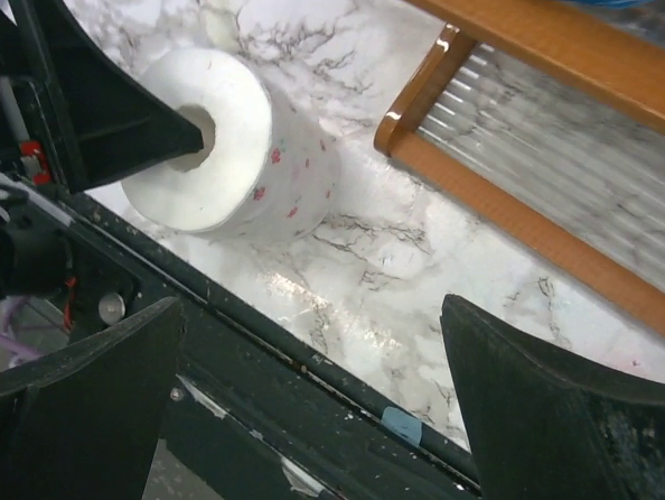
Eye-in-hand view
Can you tell how far pixel (657,375) is from the camera?
=> 26.5 cm
Work out how far pixel (506,48) is from pixel (478,355).
=> 11.3 cm
In terms of distance to the camera, which is greater: pixel (39,120) or pixel (278,446)?
=> Pixel (278,446)
Taking depth into account, what's the distance between pixel (278,446) and pixel (39,120)?
=> 27.8 cm
Is it the case that pixel (405,178) is closer to the camera than pixel (506,48)? Yes or no?
=> No
